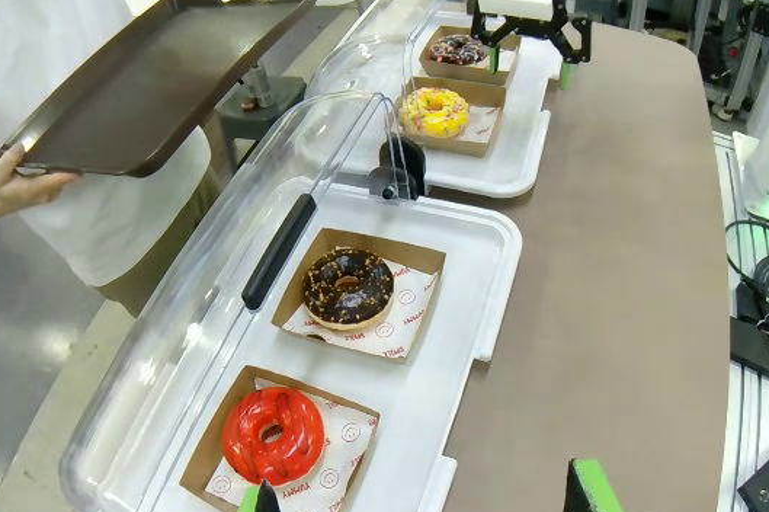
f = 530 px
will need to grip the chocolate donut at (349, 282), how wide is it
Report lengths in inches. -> 3.6 in
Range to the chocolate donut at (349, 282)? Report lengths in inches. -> 20.7 in
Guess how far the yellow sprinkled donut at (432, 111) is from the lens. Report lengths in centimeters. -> 66.5 cm
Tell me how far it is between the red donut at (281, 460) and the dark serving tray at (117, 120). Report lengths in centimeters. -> 38.6 cm
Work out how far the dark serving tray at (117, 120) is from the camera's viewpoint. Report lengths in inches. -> 18.9 in
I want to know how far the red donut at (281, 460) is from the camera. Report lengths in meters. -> 0.430 m
